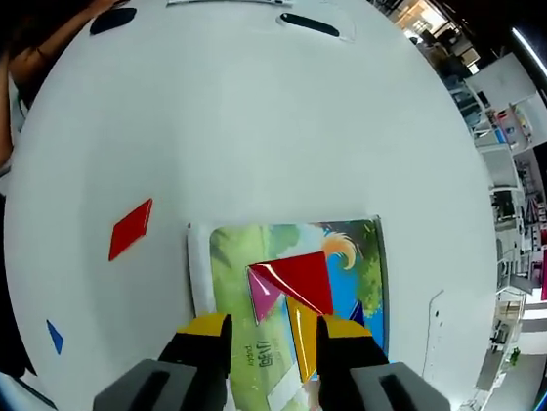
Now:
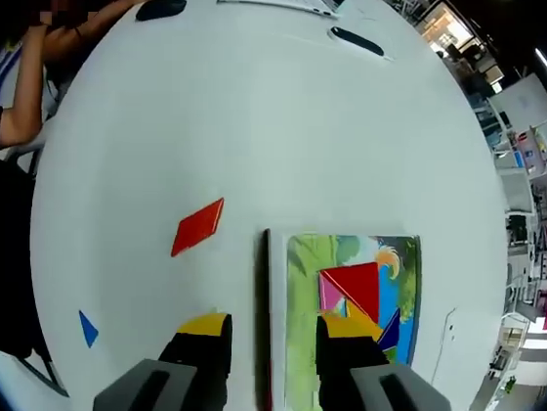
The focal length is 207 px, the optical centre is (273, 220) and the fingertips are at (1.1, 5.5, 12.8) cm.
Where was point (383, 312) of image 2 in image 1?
[339, 307]
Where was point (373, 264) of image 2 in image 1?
[319, 254]
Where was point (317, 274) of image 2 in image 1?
[247, 269]
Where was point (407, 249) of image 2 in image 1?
[366, 234]
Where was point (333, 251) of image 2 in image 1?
[264, 242]
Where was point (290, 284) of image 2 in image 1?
[216, 281]
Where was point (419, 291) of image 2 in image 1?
[385, 279]
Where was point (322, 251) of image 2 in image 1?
[251, 243]
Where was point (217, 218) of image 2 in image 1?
[146, 218]
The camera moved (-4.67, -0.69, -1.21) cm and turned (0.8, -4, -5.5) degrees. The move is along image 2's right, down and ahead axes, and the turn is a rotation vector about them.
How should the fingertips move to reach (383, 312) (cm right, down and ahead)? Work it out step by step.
Match in image 1: (339, 307)
Lens distortion: too large to triangulate
Estimated depth ≈ 16.4 cm
Right of the camera ≈ 10.6 cm
Down from the camera ≈ 8.8 cm
From the fingertips = (right, down, depth) - fingertips = (10.6, 8.8, 16.4) - (1.1, 5.5, 12.8) = (9.5, 3.3, 3.6) cm
Between the fingers? no
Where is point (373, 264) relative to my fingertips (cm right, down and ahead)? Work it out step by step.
Match in image 1: (319, 254)
Lens distortion: too large to triangulate
Estimated depth ≈ 17.0 cm
Right of the camera ≈ 9.2 cm
Down from the camera ≈ 4.0 cm
From the fingertips = (right, down, depth) - fingertips = (9.2, 4.0, 17.0) - (1.1, 5.5, 12.8) = (8.1, -1.5, 4.2) cm
Between the fingers? no
